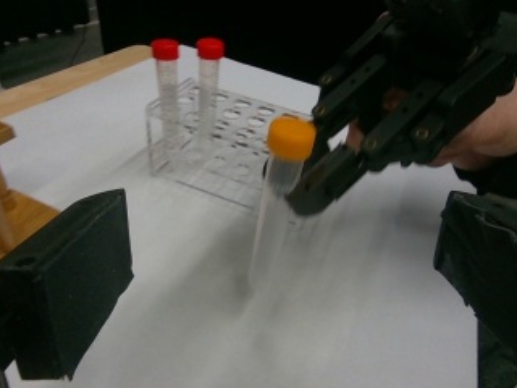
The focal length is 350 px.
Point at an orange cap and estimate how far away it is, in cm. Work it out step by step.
Location: (291, 133)
Edge pixels: (269, 133), (313, 144)
Apparent span = sqrt((313 - 269)^2 + (144 - 133)^2) = 45 px
Real span ≈ 1.9 cm
Depth = focal length * real span / apparent span = 350 * 1.9 / 45 = 14.8 cm
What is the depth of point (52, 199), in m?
0.31
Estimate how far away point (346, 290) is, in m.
0.27
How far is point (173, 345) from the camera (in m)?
0.22
